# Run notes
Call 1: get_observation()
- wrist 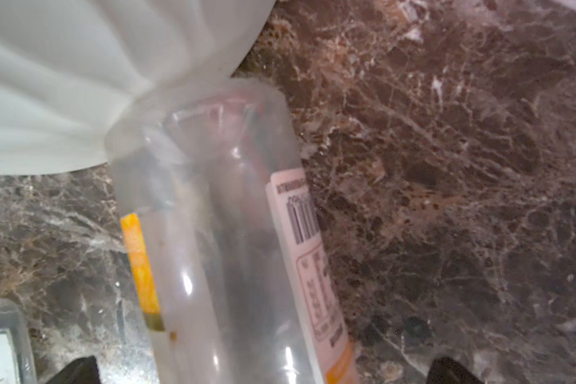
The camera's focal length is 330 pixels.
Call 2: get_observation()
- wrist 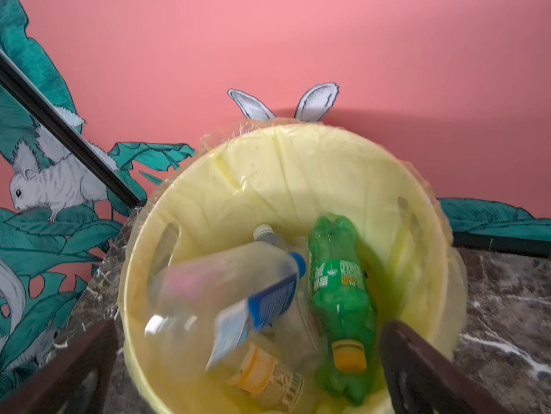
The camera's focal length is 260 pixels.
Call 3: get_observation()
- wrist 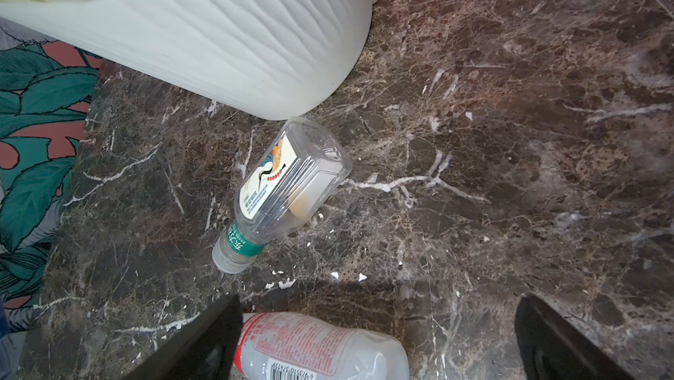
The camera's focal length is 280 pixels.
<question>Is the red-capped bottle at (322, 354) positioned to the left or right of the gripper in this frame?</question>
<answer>left</answer>
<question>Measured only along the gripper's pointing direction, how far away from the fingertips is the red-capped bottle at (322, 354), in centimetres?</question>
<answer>4.9</answer>
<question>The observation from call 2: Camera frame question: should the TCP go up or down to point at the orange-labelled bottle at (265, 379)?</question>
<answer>down</answer>
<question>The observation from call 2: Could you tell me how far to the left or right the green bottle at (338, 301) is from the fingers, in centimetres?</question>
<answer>9.9 to the right</answer>
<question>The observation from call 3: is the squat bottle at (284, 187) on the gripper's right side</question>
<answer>No</answer>
